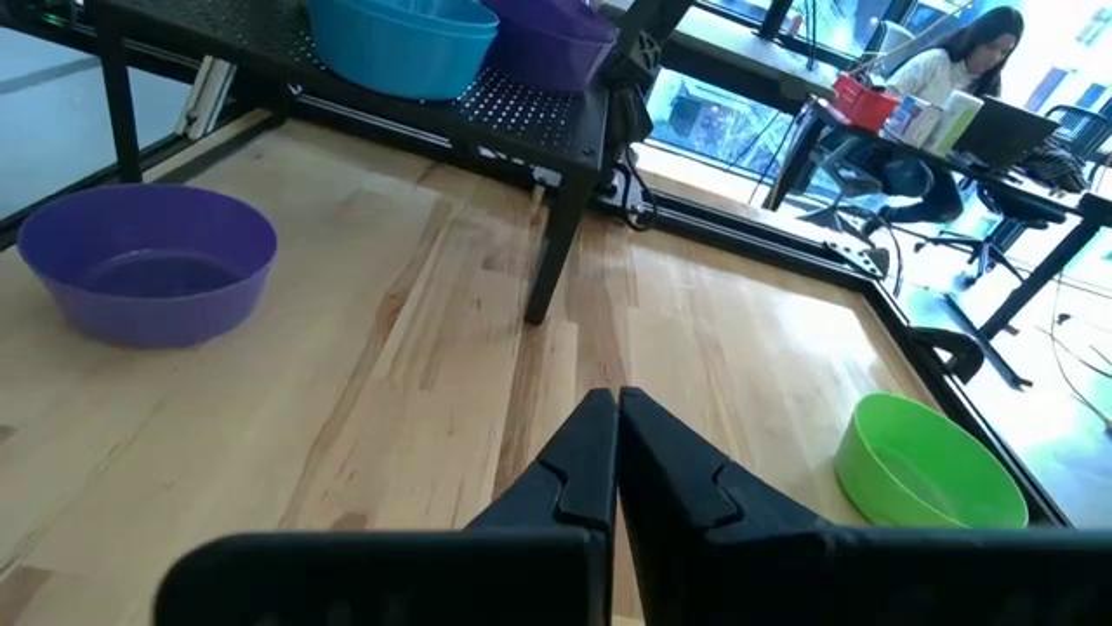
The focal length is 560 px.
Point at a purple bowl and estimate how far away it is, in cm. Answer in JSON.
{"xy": [148, 254], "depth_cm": 35.6}
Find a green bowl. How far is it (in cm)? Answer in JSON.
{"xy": [921, 477], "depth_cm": 42.6}
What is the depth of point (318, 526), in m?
0.262
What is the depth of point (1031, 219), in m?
2.890
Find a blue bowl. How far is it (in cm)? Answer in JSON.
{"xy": [414, 61], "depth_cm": 32.8}
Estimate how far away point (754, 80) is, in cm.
102.9
